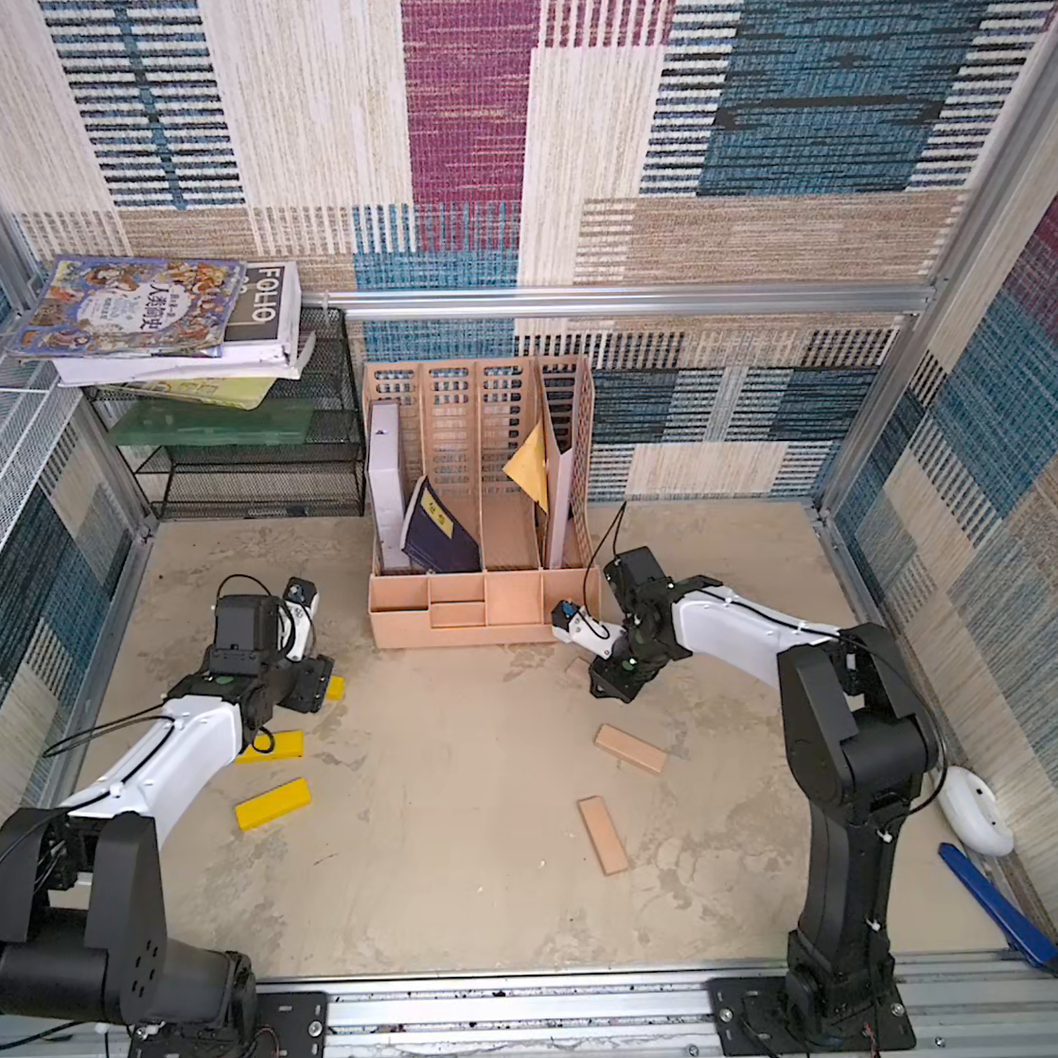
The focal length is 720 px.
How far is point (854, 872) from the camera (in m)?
0.594
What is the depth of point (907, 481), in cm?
105.9
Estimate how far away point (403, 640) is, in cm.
103.8
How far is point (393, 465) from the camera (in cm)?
98.6
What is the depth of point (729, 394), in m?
1.110
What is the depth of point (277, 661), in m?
0.792
